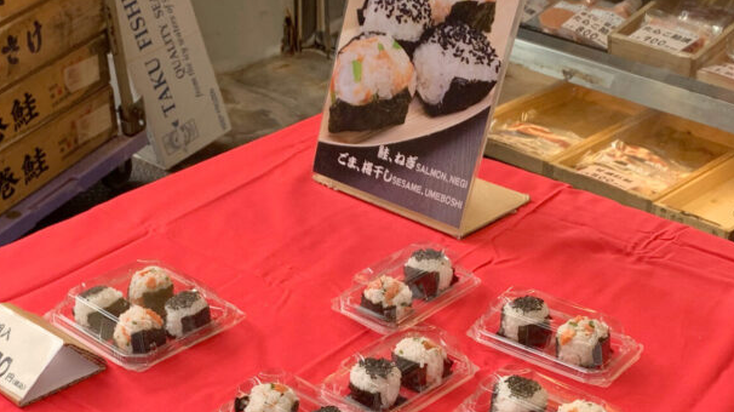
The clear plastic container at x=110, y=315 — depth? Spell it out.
five feet
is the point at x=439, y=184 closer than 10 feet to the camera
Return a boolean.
true
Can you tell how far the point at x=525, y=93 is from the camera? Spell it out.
eight feet
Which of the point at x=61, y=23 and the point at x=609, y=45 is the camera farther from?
the point at x=61, y=23
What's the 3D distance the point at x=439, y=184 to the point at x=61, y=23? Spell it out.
three feet
